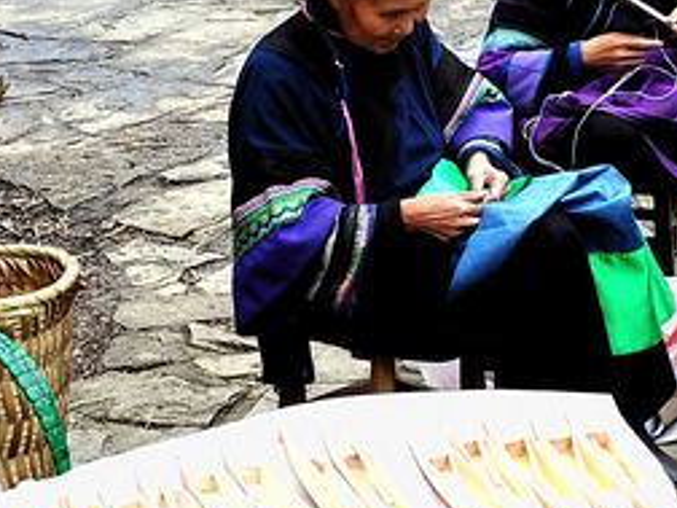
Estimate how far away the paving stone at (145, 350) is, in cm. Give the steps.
Endpoints: (102, 357), (188, 353)
Actual size: about 23.4 cm
Apparent size = sqrt((188 - 102)^2 + (357 - 353)^2) = 86 px
Focal length: about 1860 px
Distance = focal length * actual size / apparent size = 1860 * 23.4 / 86 = 506.1 cm
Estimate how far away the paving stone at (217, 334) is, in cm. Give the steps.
Endpoints: (187, 342), (255, 340)
Actual size: about 18.6 cm
Apparent size = sqrt((255 - 187)^2 + (342 - 340)^2) = 68 px
Distance = focal length * actual size / apparent size = 1860 * 18.6 / 68 = 508.8 cm
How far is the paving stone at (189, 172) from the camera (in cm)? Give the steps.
Endpoints: (158, 177), (227, 163)
Actual size: about 24.6 cm
Apparent size = sqrt((227 - 158)^2 + (177 - 163)^2) = 70 px
Distance = focal length * actual size / apparent size = 1860 * 24.6 / 70 = 653.7 cm
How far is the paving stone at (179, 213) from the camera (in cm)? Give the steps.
Endpoints: (117, 222), (228, 198)
Actual size: about 37.6 cm
Apparent size = sqrt((228 - 117)^2 + (222 - 198)^2) = 114 px
Distance = focal length * actual size / apparent size = 1860 * 37.6 / 114 = 613.5 cm
